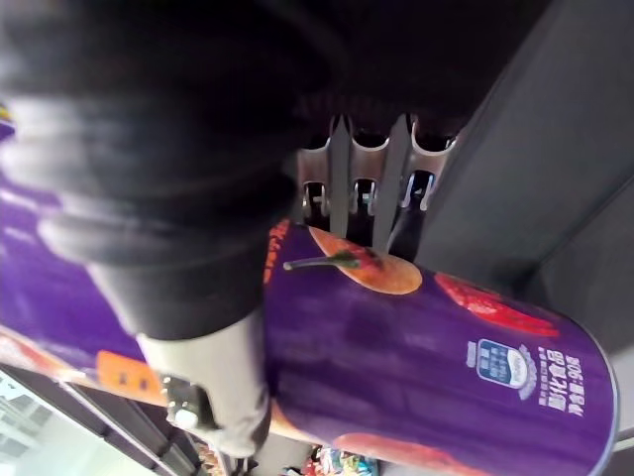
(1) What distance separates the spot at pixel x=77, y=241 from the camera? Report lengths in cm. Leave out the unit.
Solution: 5.0
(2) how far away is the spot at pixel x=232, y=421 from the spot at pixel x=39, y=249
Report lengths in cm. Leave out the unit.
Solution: 7.0
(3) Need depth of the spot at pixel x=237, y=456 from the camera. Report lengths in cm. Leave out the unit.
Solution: 8.9
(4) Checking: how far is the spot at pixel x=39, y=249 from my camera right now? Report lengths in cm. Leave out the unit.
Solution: 8.1
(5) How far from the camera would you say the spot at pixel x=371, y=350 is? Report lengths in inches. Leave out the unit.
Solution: 3.6
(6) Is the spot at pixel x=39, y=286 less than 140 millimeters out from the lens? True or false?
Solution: True
